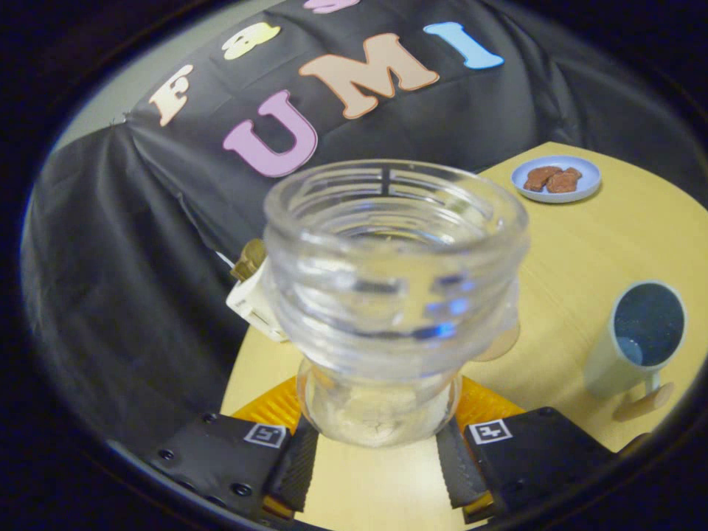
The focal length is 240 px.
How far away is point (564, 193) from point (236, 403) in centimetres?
79.4

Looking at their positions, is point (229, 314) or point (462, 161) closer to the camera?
point (462, 161)

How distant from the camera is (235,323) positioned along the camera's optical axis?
806 millimetres

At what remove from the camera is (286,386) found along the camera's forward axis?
11.3 cm

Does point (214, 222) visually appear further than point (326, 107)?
Yes

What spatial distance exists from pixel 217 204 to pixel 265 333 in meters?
0.58

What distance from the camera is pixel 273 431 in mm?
68

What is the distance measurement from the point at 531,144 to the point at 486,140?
0.564 feet

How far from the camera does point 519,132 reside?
515 mm

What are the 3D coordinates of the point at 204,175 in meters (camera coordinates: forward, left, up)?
(0.672, 0.530, 0.359)

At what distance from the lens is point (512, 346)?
0.674 ft

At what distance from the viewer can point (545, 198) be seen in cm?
30.9

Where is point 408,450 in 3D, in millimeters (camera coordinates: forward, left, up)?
(172, -48, -216)

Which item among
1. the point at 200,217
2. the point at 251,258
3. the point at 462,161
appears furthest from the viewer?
the point at 200,217

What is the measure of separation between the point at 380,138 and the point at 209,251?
72.5cm

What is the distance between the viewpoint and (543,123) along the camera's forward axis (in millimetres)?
469

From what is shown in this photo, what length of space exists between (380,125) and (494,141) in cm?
35.0

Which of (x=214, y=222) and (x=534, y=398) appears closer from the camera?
(x=534, y=398)

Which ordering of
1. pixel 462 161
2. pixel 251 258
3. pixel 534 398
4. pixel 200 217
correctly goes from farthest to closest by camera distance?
pixel 200 217, pixel 462 161, pixel 251 258, pixel 534 398

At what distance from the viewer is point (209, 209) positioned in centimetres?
74.3

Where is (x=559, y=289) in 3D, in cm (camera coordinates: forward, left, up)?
(21.0, -24.2, -3.0)

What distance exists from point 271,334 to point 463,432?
1.466 ft

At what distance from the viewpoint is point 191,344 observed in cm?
64.2
